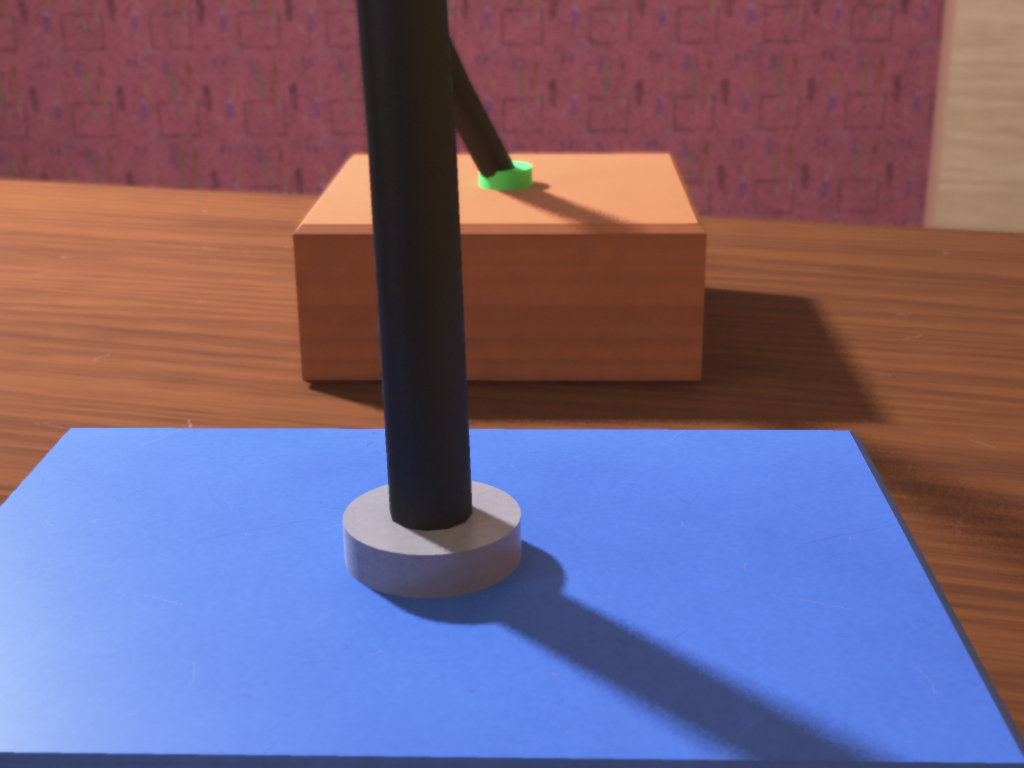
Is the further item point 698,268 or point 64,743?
point 698,268

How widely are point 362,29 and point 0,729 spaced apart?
0.07 meters

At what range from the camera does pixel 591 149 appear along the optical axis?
3143 millimetres

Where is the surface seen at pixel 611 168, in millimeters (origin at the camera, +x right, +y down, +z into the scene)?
(28, -60, 383)

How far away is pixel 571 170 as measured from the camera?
1.250ft

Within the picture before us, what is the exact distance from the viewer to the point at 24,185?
567 millimetres

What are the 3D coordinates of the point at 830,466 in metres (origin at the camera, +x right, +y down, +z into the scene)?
(0.040, 0.010, 0.173)

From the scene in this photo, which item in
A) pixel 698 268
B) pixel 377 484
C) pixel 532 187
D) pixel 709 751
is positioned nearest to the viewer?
pixel 709 751

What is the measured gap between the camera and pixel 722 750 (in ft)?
0.38

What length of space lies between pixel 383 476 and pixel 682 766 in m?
0.07

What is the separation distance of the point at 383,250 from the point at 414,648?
4.0 centimetres

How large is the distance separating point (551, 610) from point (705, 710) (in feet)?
0.07

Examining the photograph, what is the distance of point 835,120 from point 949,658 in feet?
10.31

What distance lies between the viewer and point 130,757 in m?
0.12

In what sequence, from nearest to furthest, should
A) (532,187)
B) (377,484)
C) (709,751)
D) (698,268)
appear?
(709,751) → (377,484) → (698,268) → (532,187)

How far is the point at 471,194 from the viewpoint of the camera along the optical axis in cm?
35.3

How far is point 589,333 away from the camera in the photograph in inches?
12.95

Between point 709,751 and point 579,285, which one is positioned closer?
point 709,751

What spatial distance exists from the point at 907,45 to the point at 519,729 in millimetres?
3183

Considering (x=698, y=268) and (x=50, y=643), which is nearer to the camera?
(x=50, y=643)

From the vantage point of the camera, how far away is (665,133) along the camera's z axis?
313.2cm

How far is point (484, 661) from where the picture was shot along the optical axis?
0.13m

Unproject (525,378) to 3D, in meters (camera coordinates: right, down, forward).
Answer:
(0.003, -0.001, 0.333)
